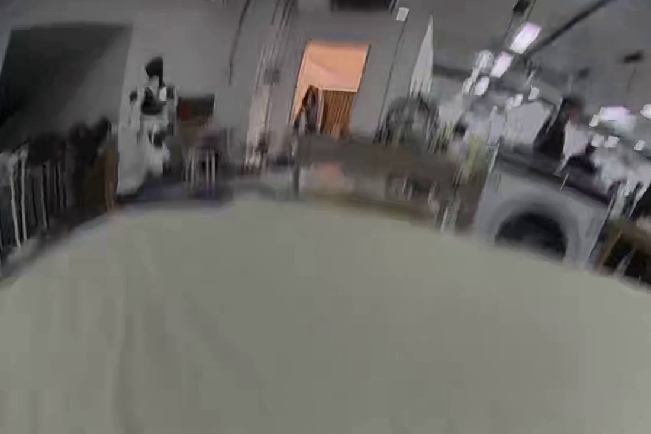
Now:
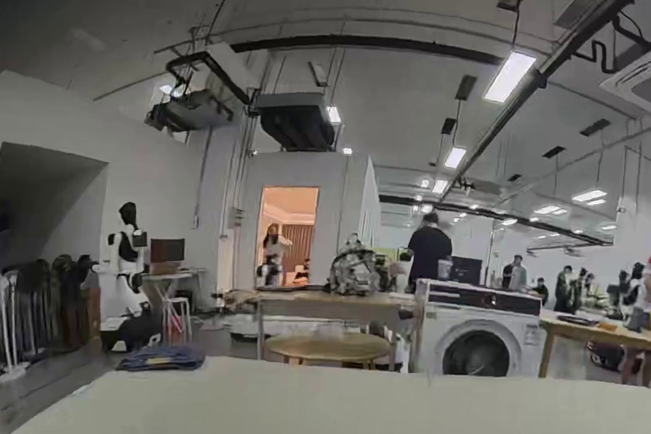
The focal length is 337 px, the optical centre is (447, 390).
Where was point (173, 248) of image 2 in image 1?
[200, 104]
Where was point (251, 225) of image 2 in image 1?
[289, 83]
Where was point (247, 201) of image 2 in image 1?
[288, 56]
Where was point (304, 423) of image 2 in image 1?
[353, 266]
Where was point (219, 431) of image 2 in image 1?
[248, 268]
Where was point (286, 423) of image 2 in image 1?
[331, 264]
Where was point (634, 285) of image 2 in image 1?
out of view
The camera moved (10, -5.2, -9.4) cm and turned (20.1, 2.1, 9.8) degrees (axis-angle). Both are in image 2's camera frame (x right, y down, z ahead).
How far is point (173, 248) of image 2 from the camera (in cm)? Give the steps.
Same point in image 1: (200, 104)
Lens distortion: too large to triangulate
Estimated depth: about 376.0 cm
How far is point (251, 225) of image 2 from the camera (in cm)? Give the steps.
Same point in image 1: (289, 83)
Lens distortion: too large to triangulate
Estimated depth: about 513.4 cm
